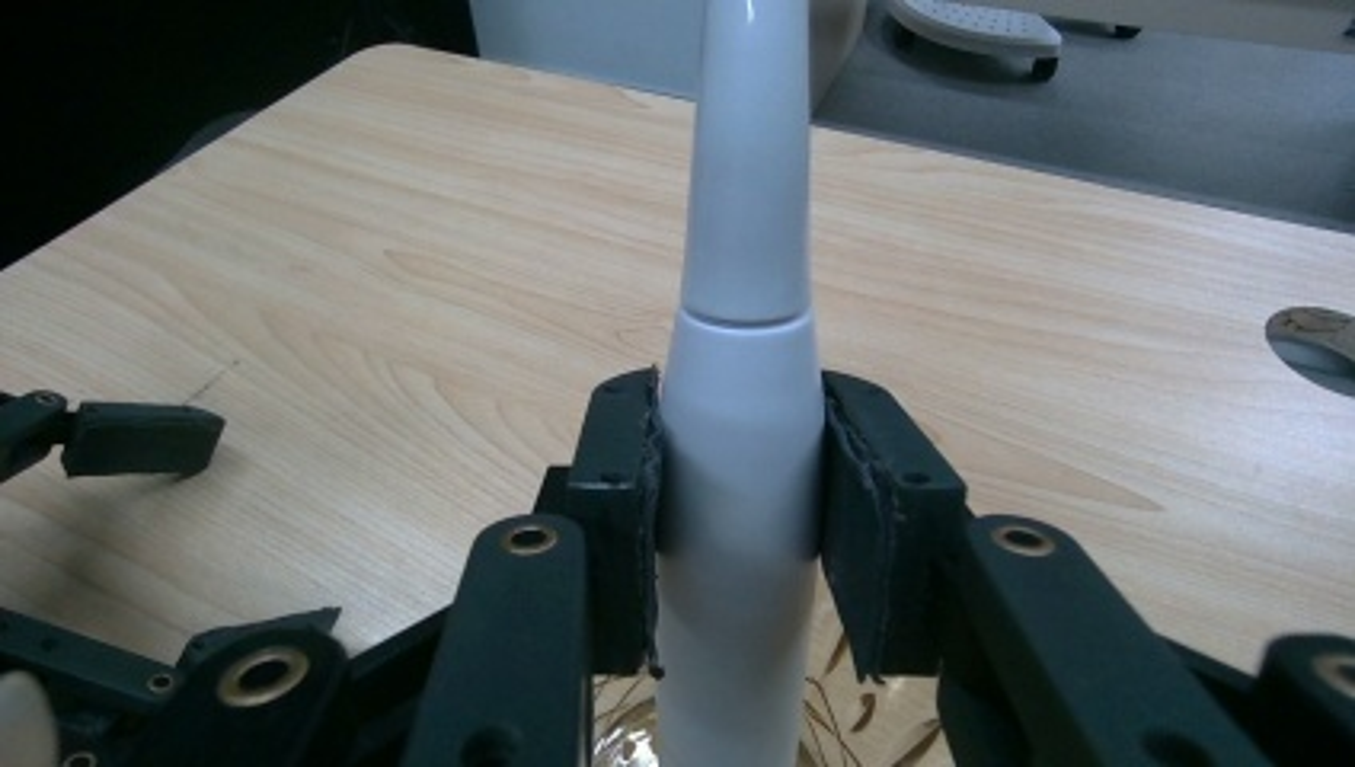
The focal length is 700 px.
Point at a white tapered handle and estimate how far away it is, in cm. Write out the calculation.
Location: (743, 369)
Edges: (659, 382), (819, 385)
Span in pixels = sqrt((819 - 659)^2 + (385 - 382)^2) = 160 px
Actual span: about 2.1 cm
Distance from the camera = focal length * actual span / span in pixels = 700 * 2.1 / 160 = 9.2 cm
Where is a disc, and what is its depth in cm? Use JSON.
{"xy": [1318, 337], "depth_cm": 28.3}
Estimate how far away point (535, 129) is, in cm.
38.8
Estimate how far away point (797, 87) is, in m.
0.079
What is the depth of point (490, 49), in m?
1.516
